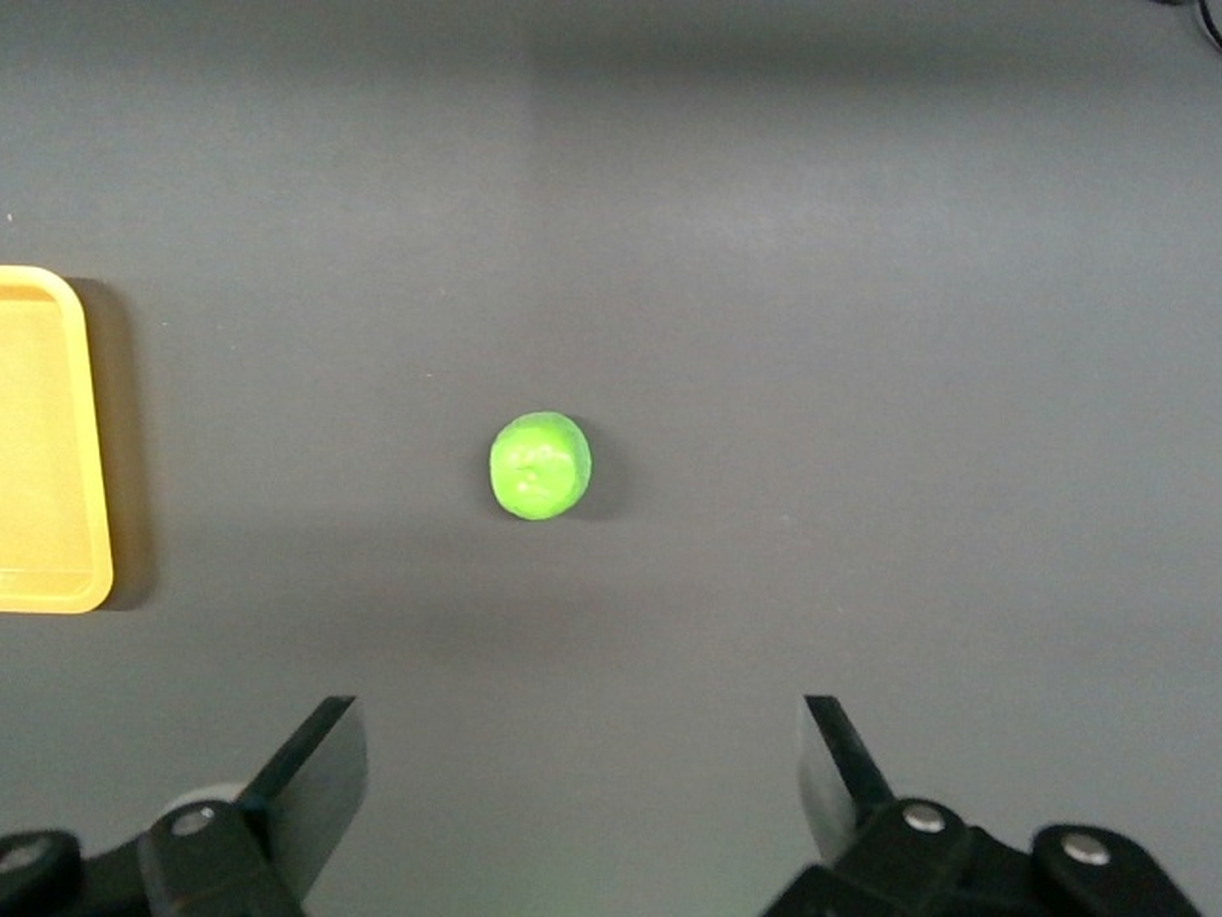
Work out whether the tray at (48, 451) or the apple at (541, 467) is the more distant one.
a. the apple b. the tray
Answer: b
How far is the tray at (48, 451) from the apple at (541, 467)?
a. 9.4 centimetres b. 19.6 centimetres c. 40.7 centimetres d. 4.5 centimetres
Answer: c
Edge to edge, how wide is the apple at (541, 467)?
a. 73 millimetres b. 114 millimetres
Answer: a
